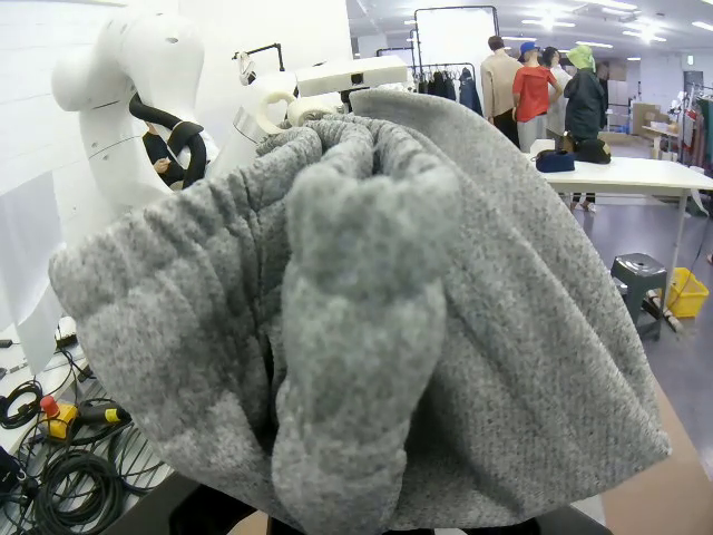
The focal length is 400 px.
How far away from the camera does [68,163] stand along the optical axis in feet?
7.873

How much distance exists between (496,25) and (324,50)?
1.897 metres

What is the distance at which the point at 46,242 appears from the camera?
844mm

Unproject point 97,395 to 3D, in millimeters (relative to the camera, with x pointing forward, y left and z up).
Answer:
(805, 623, -281)

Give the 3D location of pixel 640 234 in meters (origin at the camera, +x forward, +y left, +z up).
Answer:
(2.912, -2.479, 0.383)

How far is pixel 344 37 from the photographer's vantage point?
11.704 feet

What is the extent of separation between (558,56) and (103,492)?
15.761 ft

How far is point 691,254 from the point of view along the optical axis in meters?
2.496

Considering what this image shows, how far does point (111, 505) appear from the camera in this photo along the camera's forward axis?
1.703 feet

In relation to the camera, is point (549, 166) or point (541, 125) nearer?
point (549, 166)

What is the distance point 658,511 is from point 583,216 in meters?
3.725

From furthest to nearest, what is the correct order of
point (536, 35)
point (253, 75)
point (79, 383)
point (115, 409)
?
point (536, 35), point (253, 75), point (79, 383), point (115, 409)

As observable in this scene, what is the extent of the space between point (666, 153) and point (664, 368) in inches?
149.79

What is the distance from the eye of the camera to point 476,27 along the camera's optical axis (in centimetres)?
364.3

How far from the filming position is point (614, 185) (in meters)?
1.497

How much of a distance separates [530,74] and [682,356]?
279.7 cm

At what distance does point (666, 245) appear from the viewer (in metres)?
2.677

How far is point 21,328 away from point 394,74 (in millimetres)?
783

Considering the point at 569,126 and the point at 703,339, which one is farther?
the point at 569,126

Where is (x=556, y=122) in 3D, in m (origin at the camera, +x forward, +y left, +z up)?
(3.503, -2.005, 1.568)

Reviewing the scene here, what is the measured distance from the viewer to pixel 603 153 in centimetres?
172.4

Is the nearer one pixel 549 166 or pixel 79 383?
pixel 79 383

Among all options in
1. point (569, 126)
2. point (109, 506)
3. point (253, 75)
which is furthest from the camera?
point (569, 126)
